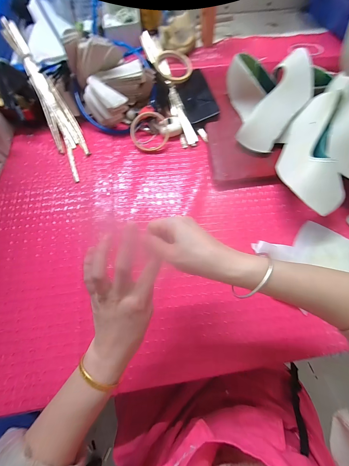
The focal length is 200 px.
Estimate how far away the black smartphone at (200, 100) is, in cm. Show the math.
Opposite edges: (192, 72), (214, 119)
Physical size across the view: about 12.9 cm
Apparent size = sqrt((214 - 192)^2 + (119 - 72)^2) = 52 px
Depth = focal length * physical size / apparent size = 200 * 12.9 / 52 = 49.6 cm
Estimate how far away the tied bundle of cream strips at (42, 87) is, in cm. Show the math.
Opposite edges: (1, 17), (79, 180)
Physical size across the view: about 39.9 cm
Apparent size = sqrt((79 - 1)^2 + (180 - 17)^2) = 181 px
Depth = focal length * physical size / apparent size = 200 * 39.9 / 181 = 44.1 cm
